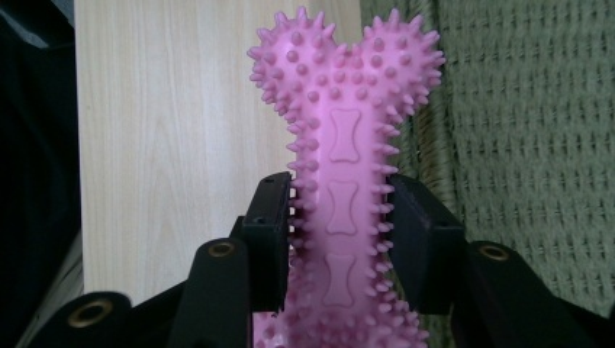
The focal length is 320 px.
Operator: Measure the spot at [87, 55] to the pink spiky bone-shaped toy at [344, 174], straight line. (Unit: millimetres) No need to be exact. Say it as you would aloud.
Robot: Two hundred ninety-two millimetres.
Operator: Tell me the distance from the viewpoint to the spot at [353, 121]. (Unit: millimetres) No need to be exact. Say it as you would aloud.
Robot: Seventy-five millimetres.
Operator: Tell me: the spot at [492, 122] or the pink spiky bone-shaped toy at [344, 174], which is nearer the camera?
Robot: The pink spiky bone-shaped toy at [344, 174].
